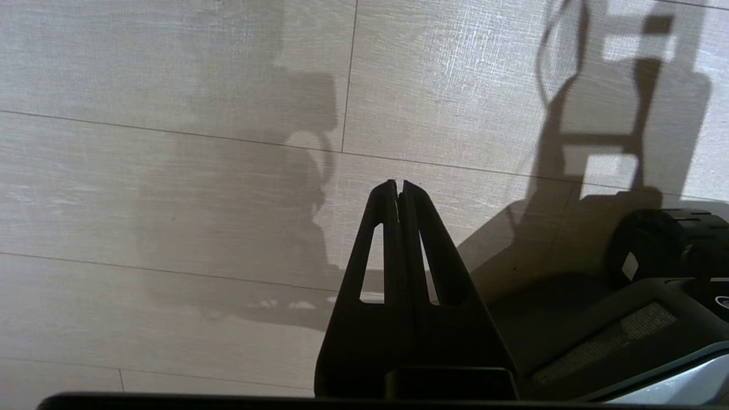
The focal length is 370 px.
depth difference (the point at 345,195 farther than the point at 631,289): 15.5 cm
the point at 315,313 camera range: 53.6 cm
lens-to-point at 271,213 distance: 47.1 cm
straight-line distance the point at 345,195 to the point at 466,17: 23.3 cm
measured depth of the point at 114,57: 40.0 cm
